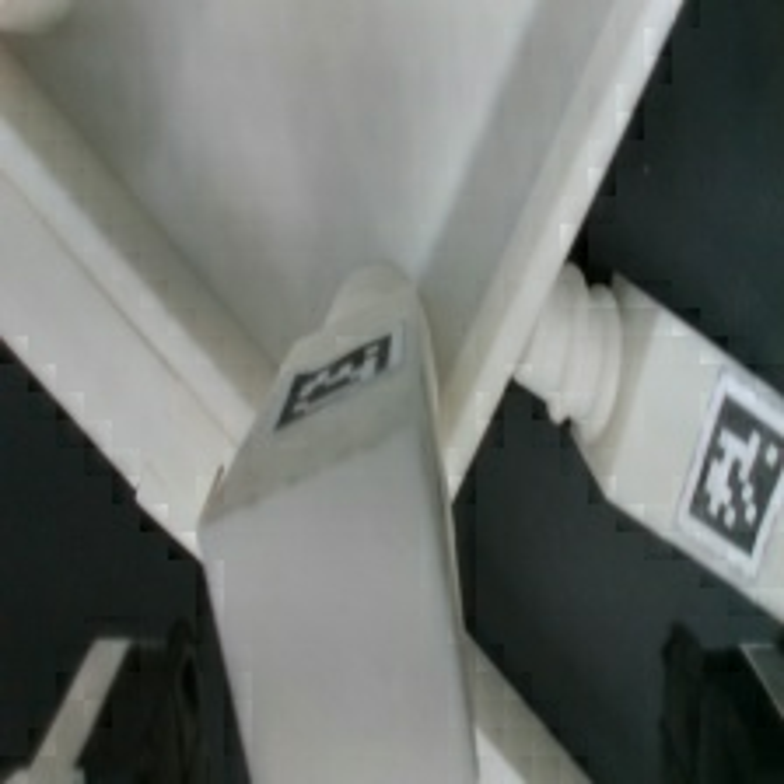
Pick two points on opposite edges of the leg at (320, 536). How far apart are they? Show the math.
Actual size ≈ 3.3 cm
Edges: (201, 550), (448, 522)
Size in pixels = sqrt((448 - 201)^2 + (550 - 522)^2) = 249 px
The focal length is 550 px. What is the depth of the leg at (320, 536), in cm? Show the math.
Distance from the camera = focal length * actual size / size in pixels = 550 * 3.3 / 249 = 7.3 cm
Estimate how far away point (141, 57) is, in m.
0.15
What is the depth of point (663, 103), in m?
0.16
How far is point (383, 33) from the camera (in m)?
0.15
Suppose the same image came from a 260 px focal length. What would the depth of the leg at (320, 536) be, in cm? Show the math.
Distance from the camera = focal length * actual size / size in pixels = 260 * 3.3 / 249 = 3.4 cm
